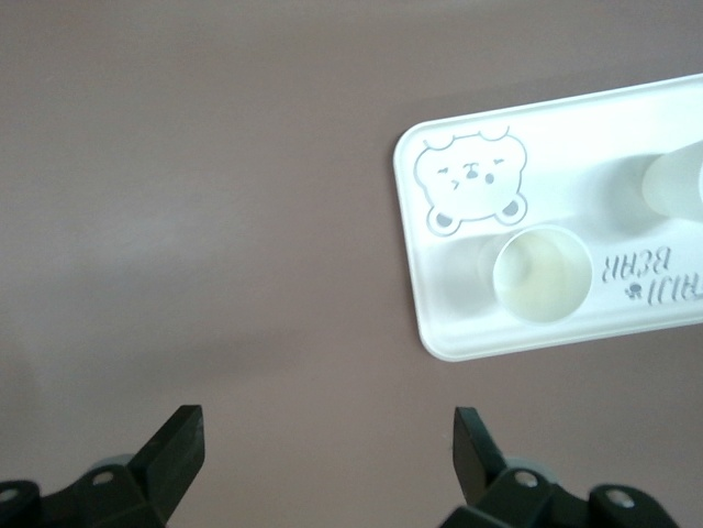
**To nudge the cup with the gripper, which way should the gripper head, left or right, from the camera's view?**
right

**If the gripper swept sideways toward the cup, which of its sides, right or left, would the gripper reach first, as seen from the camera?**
left

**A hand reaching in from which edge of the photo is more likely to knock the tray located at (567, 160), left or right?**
right

